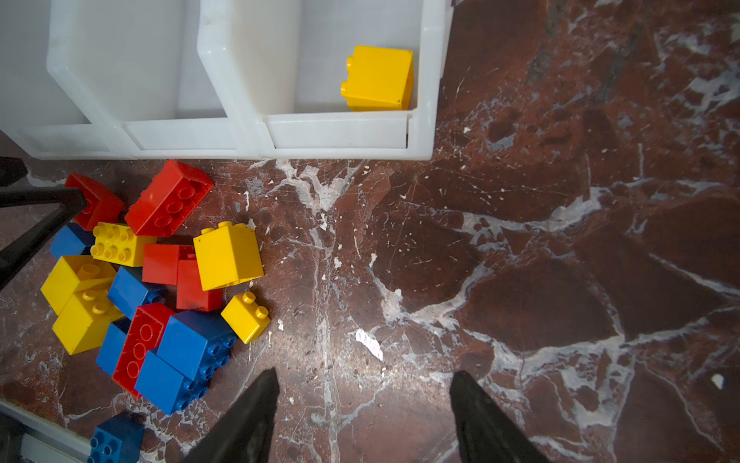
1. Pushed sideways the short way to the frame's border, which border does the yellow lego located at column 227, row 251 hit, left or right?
left
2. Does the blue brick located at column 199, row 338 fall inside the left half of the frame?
yes
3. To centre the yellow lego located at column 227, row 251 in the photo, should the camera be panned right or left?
left
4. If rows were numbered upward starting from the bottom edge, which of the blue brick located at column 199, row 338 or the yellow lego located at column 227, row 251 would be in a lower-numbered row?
the blue brick
